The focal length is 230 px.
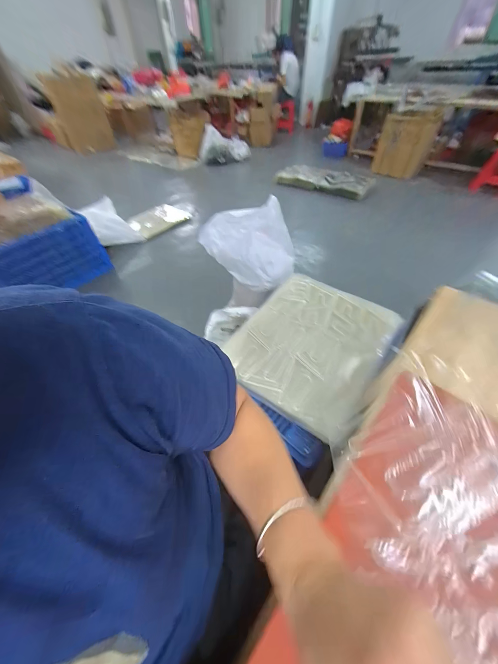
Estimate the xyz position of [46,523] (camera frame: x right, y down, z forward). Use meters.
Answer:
(-0.106, 0.100, 0.123)

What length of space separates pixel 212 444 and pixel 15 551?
151 millimetres

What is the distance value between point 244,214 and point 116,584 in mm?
1103

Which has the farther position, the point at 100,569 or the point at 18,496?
the point at 100,569

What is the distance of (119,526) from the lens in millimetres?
147

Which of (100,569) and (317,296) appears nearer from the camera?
(100,569)

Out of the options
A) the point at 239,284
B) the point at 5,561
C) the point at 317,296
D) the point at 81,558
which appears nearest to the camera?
the point at 5,561

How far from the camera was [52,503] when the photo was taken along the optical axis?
0.12m

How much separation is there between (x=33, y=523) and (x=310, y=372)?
690mm

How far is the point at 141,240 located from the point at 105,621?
2.73 metres

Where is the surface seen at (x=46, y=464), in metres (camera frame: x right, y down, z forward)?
(-0.104, 0.068, 0.120)

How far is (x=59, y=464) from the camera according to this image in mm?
124

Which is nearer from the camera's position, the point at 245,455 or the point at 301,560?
the point at 301,560

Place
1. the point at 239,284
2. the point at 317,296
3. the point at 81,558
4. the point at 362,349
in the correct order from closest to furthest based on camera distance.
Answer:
the point at 81,558 < the point at 362,349 < the point at 317,296 < the point at 239,284

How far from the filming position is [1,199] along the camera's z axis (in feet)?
5.43

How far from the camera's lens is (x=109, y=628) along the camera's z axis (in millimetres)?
159

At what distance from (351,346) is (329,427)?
30.2 cm

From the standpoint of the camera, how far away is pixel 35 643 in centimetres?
12.9

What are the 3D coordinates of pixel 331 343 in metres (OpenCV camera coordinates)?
(0.281, 0.039, 0.805)

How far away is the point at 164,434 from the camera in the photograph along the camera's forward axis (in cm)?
16.9

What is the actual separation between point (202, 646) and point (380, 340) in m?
0.77

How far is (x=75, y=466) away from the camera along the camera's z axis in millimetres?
128

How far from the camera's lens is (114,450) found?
0.14 m
